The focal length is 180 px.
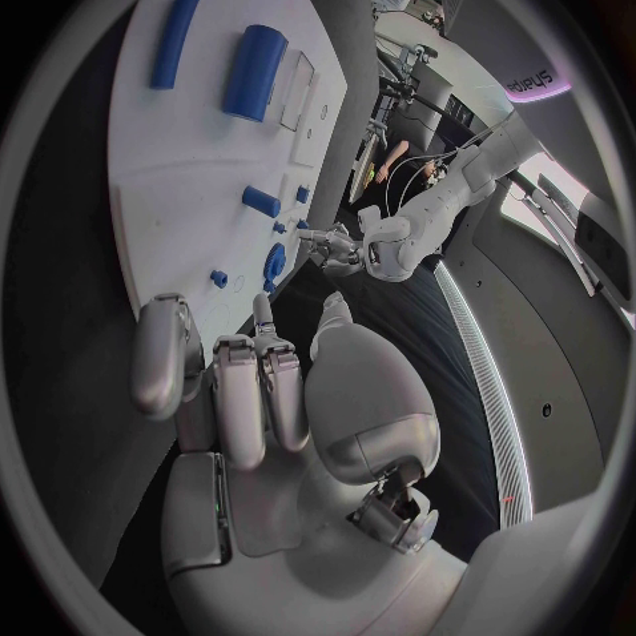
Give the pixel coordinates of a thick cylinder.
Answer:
[256, 72]

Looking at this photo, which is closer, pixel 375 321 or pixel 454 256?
pixel 375 321

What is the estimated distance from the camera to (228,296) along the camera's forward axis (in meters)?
0.220

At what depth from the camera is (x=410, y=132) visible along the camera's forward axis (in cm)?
108.0

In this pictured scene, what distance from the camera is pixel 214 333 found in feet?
0.725

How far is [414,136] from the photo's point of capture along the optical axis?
1.087m

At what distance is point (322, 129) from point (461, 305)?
2404mm

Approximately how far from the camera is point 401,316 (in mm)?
1370

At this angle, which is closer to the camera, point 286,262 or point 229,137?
point 229,137

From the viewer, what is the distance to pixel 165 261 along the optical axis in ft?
0.313

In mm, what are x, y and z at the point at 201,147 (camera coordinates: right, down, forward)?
(-83, -100, 91)

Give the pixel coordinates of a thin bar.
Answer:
(174,40)

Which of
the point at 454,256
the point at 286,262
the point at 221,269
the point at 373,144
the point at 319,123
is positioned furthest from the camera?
the point at 454,256

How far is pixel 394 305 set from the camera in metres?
1.435

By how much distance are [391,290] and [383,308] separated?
0.322 m

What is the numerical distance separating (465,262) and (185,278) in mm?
3115

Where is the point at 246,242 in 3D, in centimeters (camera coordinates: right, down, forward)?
(-8.6, -7.3, 20.0)

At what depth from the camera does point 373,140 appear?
1321mm

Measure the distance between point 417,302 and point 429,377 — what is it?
0.788 meters
